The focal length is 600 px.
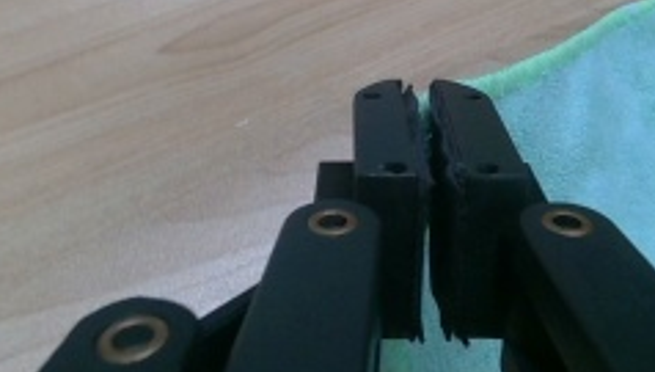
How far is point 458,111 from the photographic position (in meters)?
0.101

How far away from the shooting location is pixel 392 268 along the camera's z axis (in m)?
0.086

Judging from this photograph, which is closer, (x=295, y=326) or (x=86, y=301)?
(x=295, y=326)

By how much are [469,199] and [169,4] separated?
0.160 meters

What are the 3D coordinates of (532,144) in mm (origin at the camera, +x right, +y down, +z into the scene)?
(70, -14, 197)

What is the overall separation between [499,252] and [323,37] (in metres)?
0.142

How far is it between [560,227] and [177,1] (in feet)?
0.562

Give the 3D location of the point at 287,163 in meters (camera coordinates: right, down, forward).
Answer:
(-0.012, -0.007, 0.186)

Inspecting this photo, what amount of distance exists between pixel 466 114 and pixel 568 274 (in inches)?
1.56

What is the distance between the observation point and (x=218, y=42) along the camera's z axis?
20.3 centimetres

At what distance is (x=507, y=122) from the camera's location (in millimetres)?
199

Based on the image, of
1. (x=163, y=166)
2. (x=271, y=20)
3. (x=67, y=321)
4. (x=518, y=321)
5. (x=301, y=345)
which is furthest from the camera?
(x=271, y=20)

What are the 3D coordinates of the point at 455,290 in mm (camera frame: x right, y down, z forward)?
(18, 15, 86)

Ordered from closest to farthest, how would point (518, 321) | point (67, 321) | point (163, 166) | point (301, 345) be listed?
point (301, 345)
point (518, 321)
point (67, 321)
point (163, 166)

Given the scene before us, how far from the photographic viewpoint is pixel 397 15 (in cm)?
21.6

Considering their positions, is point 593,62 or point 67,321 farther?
point 593,62

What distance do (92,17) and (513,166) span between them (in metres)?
0.168

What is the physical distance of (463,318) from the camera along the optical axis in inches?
3.39

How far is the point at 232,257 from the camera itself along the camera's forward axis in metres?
0.172

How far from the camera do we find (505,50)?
213 millimetres

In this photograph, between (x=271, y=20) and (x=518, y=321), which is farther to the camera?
(x=271, y=20)

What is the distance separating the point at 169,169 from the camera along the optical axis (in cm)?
18.2

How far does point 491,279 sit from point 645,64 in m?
0.176
